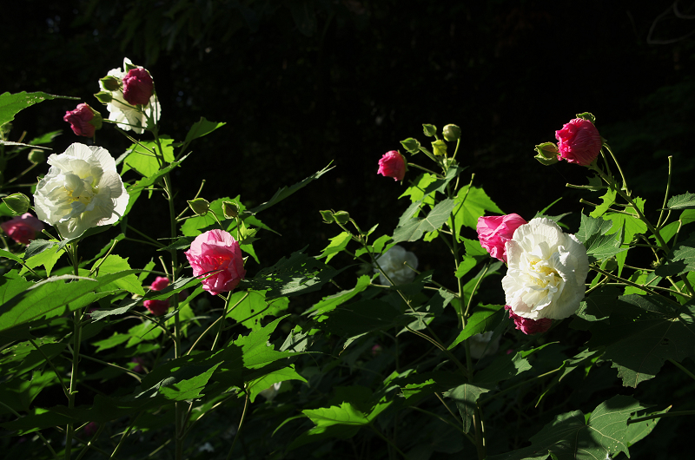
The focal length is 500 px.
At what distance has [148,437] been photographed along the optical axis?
1.87 m

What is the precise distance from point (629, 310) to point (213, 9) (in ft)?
8.50

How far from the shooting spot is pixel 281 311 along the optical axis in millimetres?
1073

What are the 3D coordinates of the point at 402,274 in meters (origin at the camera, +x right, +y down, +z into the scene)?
(0.18, 0.14, 1.60)

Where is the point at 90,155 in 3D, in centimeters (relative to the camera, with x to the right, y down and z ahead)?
(-40, -12, 79)

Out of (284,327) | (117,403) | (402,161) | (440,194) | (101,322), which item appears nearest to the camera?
(117,403)

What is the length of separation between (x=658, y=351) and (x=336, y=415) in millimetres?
520

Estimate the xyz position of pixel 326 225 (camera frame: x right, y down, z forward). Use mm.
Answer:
(-151, -34, 3559)

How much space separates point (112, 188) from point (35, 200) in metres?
0.11

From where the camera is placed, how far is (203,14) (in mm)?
2490

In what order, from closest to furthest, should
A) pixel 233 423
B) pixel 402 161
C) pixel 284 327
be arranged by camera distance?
pixel 402 161 < pixel 233 423 < pixel 284 327

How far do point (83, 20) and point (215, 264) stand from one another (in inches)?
125

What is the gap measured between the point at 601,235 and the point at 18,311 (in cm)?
72

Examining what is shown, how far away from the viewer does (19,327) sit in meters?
0.57

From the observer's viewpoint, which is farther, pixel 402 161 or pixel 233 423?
pixel 233 423

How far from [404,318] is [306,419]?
70 cm

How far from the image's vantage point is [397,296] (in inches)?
51.7

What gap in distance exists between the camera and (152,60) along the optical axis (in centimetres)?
300

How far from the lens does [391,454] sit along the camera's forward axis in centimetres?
118

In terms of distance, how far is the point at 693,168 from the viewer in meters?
2.24

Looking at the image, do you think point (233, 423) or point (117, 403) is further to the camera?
point (233, 423)

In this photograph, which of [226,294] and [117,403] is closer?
[117,403]

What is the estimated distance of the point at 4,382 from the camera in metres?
0.84
